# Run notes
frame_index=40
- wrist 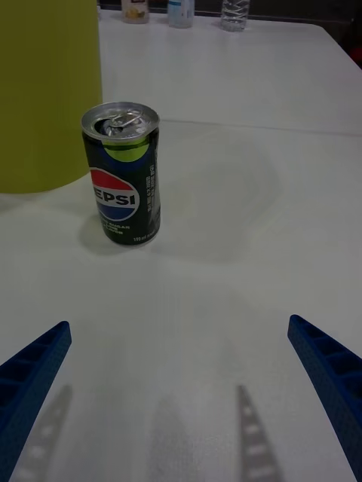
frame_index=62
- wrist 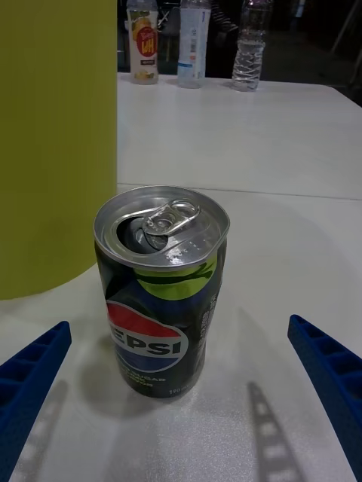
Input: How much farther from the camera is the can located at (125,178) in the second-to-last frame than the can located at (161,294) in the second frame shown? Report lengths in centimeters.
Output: 9.9 cm
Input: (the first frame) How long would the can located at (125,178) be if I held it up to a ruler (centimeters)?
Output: 11.2 cm
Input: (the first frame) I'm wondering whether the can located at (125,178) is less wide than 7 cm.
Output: Yes
